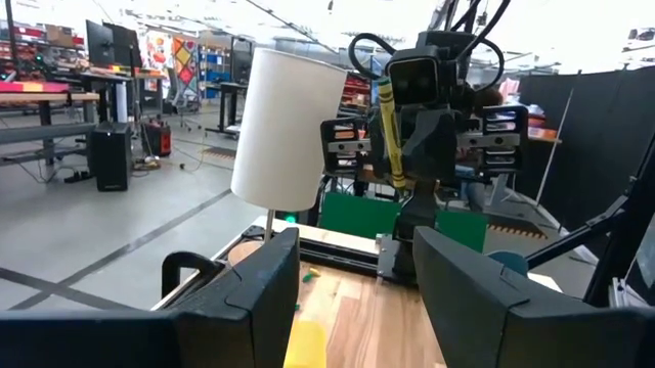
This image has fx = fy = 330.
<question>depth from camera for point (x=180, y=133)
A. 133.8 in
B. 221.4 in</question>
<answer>B</answer>
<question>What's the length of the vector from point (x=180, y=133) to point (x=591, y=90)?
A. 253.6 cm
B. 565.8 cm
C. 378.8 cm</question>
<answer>B</answer>
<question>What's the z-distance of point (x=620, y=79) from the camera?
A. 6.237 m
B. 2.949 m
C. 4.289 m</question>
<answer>B</answer>
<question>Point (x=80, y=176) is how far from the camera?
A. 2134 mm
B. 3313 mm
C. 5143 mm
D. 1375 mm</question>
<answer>B</answer>
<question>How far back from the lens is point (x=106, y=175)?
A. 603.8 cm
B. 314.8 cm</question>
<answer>B</answer>
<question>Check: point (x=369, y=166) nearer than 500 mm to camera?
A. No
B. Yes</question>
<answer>B</answer>
